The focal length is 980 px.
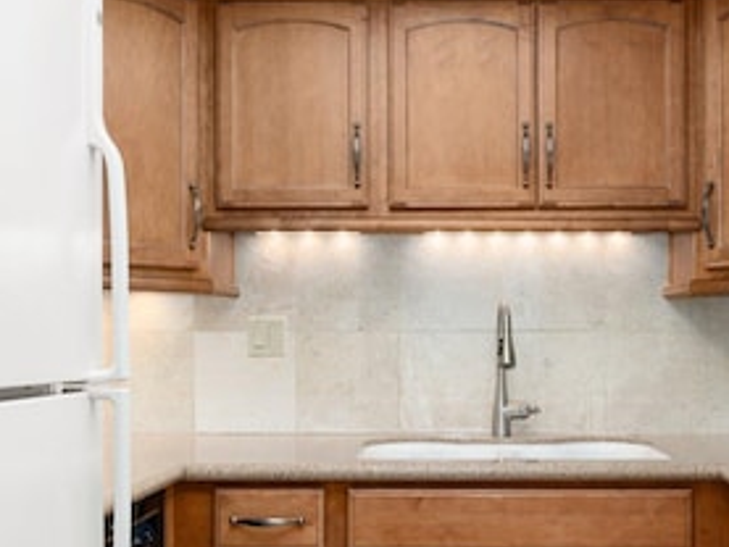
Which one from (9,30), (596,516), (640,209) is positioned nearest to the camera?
(9,30)

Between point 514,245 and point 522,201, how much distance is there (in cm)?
27

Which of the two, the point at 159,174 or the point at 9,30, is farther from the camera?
the point at 159,174

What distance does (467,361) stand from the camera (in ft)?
9.34

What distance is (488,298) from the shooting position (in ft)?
9.36

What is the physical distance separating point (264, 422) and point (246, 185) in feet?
2.34

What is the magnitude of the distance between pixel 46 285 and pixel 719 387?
2204 mm

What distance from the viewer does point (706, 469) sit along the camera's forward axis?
216cm

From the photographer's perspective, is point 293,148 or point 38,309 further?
point 293,148

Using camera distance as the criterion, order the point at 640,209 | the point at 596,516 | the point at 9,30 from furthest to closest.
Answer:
the point at 640,209
the point at 596,516
the point at 9,30

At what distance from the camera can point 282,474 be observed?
2248 mm

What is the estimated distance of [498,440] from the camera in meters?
2.71

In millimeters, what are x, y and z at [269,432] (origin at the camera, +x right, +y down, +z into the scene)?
(-275, 472, 2883)

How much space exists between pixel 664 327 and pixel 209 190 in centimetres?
135

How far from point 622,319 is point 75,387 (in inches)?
76.1

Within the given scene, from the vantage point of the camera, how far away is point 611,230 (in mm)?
2625

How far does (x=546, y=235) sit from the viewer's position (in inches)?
111

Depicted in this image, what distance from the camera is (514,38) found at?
2.63 m

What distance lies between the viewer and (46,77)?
3.65ft

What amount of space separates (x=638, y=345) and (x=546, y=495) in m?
0.77

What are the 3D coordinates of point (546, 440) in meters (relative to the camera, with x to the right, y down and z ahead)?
(0.52, 0.48, 2.73)

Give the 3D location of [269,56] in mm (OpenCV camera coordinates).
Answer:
(-248, -578, 2683)
